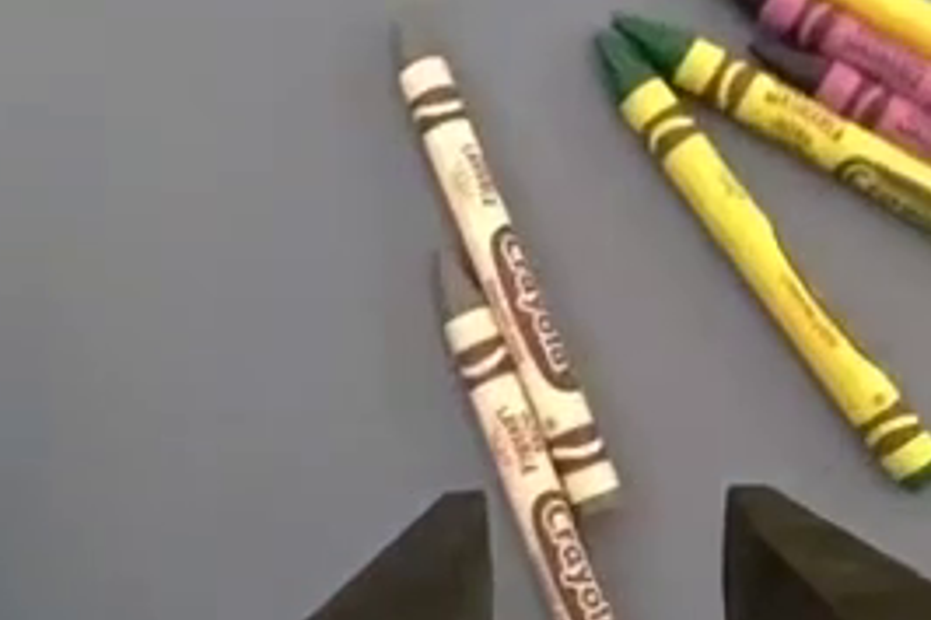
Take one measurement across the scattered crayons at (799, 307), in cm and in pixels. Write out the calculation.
Physical span ≈ 8.9 cm
Opposite edges: (600, 41), (927, 478)
Span in pixels = √((927 - 600)² + (478 - 41)²) = 546 px
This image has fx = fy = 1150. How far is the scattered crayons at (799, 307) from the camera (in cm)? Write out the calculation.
Depth = focal length · physical span / span in pixels = 1150 · 8.9 / 546 = 18.7 cm
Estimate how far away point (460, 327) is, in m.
0.18
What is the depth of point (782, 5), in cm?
19.2
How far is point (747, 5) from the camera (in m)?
0.20
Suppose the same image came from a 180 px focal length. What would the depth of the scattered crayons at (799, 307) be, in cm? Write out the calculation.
Depth = focal length · physical span / span in pixels = 180 · 8.9 / 546 = 2.9 cm
